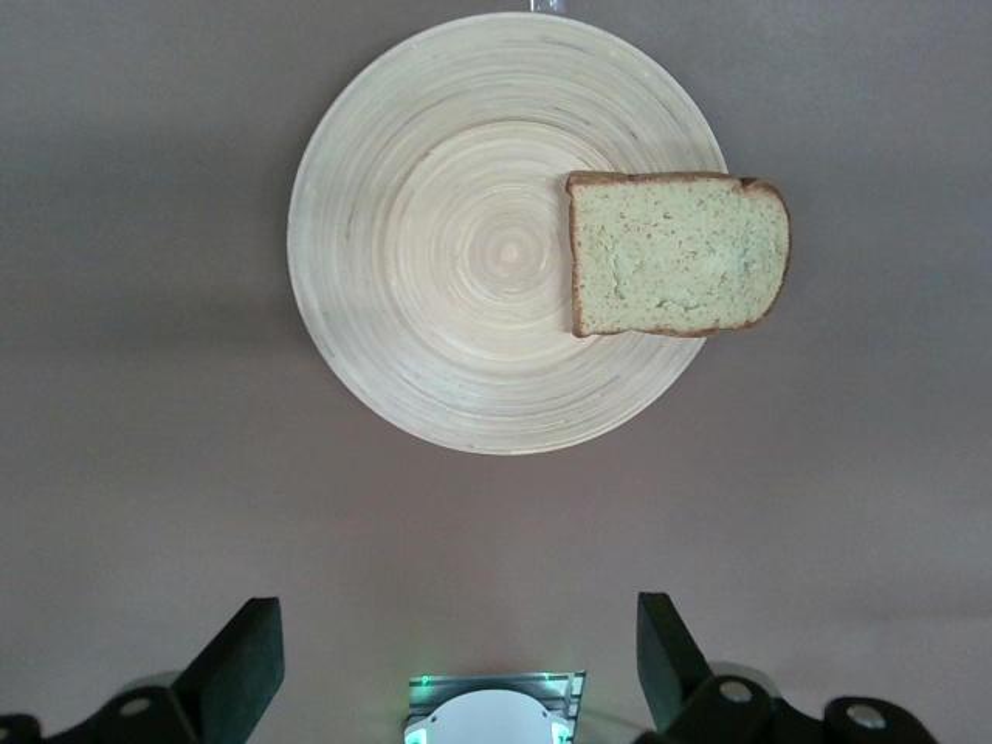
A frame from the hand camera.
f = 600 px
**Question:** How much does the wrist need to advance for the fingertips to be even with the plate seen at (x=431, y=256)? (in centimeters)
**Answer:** 27.8 cm.

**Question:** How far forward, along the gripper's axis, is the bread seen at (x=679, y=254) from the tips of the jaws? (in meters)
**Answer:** 0.251 m.

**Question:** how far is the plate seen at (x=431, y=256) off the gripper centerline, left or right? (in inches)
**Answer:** Left 1.6 in.

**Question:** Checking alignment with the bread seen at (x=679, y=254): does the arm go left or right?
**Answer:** Right.

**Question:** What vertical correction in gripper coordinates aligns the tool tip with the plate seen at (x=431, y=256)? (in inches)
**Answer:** Up 5.0 in.

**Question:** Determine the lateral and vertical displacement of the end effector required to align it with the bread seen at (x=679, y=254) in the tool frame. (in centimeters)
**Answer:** Right 13.0 cm; up 12.4 cm.

